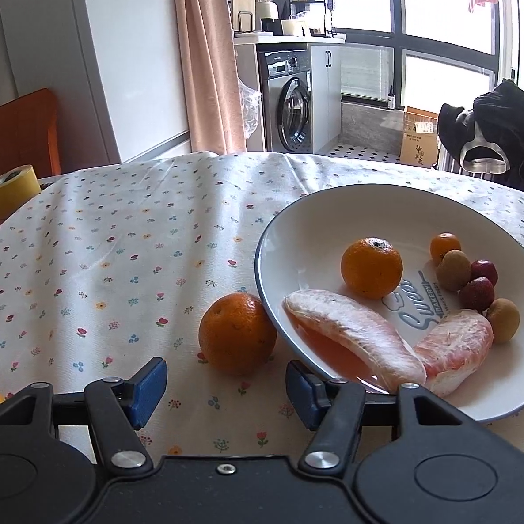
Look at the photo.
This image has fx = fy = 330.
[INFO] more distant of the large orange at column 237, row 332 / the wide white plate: wide white plate
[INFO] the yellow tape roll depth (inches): 14.4
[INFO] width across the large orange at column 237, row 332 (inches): 1.5
